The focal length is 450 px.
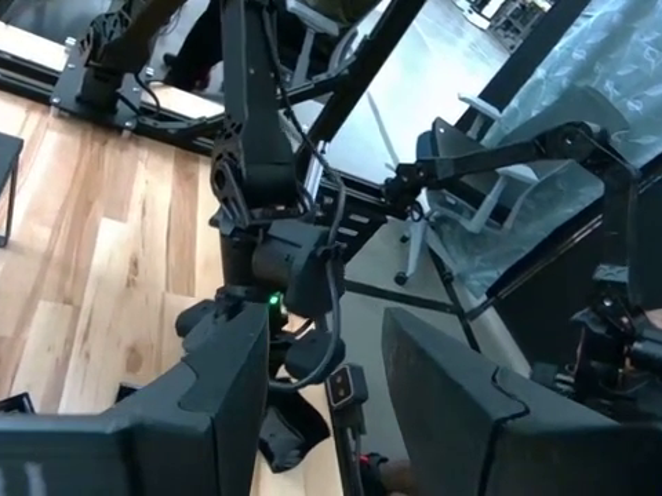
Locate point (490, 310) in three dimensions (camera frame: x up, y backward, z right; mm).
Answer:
(-345, -2528, 868)

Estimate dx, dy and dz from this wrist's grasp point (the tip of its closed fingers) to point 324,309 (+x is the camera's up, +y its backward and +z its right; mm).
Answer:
(-33, -274, -7)

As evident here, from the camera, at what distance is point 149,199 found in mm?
643

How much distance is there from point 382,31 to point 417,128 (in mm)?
2995

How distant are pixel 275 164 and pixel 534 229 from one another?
2.196 meters

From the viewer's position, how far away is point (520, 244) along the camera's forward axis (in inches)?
93.64

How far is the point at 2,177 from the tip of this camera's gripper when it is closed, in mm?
389

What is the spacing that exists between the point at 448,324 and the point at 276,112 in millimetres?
2099

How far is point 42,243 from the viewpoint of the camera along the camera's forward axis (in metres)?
0.506

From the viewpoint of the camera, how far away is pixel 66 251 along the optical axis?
51.8 cm

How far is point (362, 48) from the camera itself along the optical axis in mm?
687

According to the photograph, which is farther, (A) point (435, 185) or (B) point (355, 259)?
(B) point (355, 259)

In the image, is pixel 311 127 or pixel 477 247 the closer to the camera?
pixel 311 127

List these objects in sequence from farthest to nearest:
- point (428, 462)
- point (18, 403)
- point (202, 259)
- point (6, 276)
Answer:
point (202, 259) → point (6, 276) → point (18, 403) → point (428, 462)

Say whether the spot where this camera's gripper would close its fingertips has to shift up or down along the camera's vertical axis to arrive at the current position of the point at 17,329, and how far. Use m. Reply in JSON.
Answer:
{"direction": "down", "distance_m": 0.065}

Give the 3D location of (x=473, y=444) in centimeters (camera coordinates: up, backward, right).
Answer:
(-2.9, -6.8, 2.1)

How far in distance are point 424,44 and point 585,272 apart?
3.733m

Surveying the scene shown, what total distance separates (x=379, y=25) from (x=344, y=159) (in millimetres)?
2107

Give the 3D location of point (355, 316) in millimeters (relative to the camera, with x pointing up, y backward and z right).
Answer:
(-302, -1994, 102)

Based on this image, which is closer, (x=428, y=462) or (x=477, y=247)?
(x=428, y=462)

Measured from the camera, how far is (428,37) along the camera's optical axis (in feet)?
17.214

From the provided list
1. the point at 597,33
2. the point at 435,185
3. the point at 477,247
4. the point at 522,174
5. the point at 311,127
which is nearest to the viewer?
the point at 311,127

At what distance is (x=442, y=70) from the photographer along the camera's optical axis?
4.725 metres

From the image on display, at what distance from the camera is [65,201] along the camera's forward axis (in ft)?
1.840

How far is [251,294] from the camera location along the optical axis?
0.422m

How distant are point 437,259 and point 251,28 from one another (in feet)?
7.903

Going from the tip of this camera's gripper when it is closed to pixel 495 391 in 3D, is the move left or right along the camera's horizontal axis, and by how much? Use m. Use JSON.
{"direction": "right", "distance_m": 0.023}
